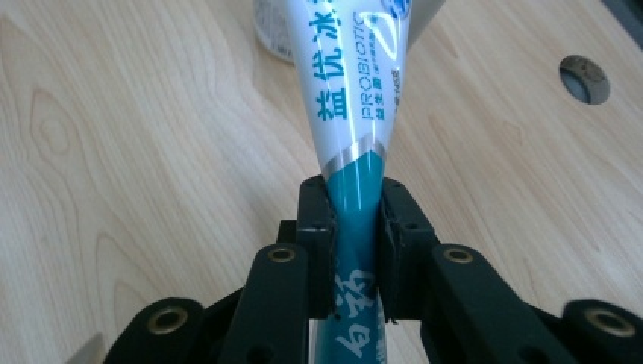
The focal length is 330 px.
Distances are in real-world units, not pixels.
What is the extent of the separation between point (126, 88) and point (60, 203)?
78 millimetres

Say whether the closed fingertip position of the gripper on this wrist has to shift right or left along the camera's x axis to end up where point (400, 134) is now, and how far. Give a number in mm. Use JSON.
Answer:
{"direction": "right", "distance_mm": 47}

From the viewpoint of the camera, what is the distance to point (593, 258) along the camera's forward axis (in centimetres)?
22.9

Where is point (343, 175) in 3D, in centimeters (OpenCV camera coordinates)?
(0.6, -0.2, 8.9)

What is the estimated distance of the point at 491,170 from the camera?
0.235 m

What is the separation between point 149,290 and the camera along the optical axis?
174mm

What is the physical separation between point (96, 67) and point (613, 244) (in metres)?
0.372

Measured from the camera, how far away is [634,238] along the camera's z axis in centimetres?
24.1

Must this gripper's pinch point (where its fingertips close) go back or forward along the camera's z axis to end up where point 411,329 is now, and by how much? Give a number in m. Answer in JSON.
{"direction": "forward", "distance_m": 0.080}

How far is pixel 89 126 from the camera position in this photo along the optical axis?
7.64 inches

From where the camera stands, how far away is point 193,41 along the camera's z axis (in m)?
0.224

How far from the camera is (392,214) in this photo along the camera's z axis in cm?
8.4

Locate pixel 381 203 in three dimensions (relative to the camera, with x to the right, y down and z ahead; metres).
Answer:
(0.017, 0.006, 0.092)

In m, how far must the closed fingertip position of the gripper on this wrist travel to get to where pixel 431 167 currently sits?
0.134

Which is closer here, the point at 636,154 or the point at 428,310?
the point at 428,310

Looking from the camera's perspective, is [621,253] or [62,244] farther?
[621,253]

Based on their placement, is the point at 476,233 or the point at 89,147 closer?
the point at 89,147

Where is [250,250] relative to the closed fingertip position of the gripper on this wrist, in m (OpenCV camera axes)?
(-0.049, 0.033, 0.077)

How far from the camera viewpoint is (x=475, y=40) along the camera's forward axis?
271 millimetres

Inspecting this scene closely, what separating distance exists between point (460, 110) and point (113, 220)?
0.789 feet

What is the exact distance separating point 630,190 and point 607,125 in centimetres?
5.6

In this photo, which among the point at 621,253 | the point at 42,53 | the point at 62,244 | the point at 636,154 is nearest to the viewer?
the point at 62,244

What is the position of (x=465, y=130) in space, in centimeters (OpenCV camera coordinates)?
(10.5, -3.7, 24.1)

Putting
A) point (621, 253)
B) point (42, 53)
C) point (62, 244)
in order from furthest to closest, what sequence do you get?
point (621, 253) > point (42, 53) > point (62, 244)

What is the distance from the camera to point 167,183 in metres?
0.192

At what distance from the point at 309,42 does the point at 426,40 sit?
0.208m
